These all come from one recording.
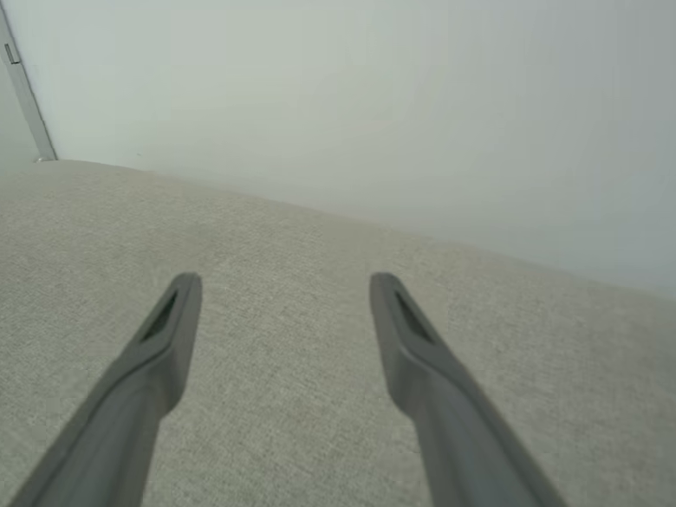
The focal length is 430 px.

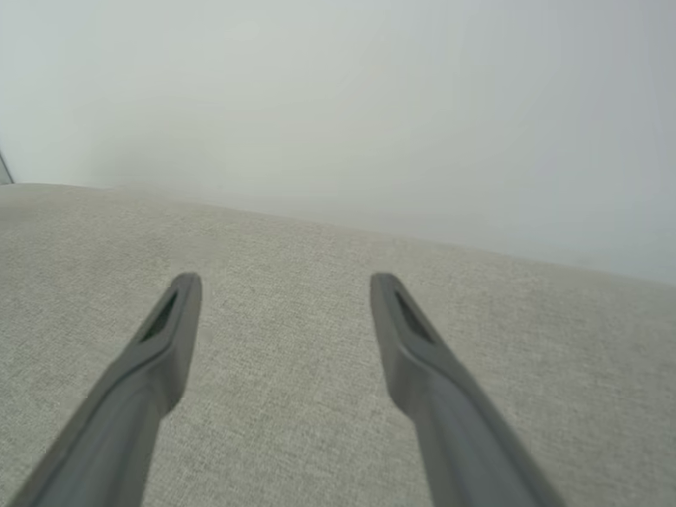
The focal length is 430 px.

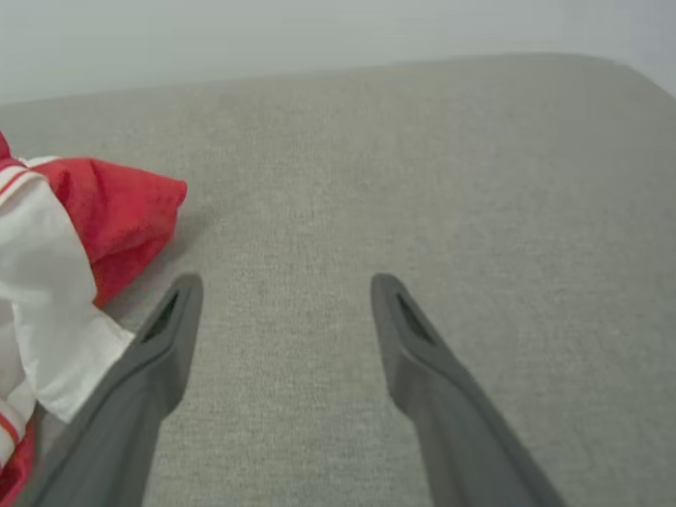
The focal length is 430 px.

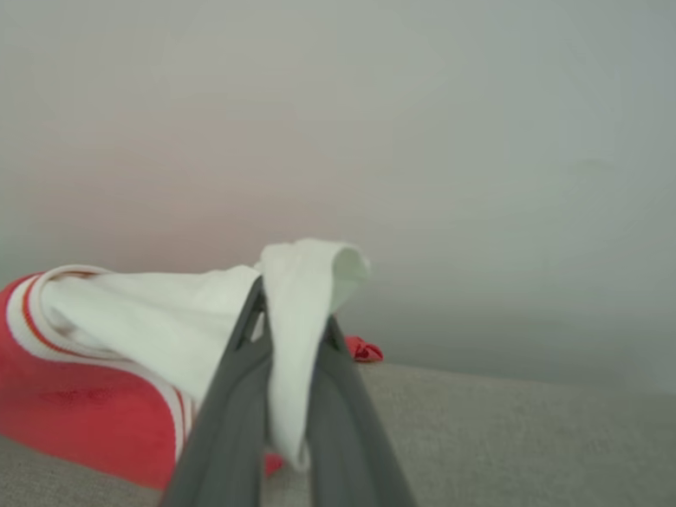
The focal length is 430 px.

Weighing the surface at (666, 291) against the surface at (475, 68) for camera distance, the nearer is the surface at (475, 68).
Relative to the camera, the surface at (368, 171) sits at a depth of 13.9in.
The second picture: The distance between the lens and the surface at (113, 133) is 26.6in.
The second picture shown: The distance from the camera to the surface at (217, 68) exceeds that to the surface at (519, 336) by 11.1in.
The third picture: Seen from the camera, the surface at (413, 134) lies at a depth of 13.3in.
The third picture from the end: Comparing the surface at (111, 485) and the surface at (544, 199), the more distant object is the surface at (544, 199).
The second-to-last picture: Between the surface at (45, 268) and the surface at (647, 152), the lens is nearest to the surface at (45, 268).
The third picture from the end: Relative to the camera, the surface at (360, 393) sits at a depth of 9.1in.
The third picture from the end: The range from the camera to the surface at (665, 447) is 8.4in.
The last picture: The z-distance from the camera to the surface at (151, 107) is 12.5in.
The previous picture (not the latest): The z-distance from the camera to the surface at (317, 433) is 7.5in.
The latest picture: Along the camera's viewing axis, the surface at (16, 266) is 17.5in out.
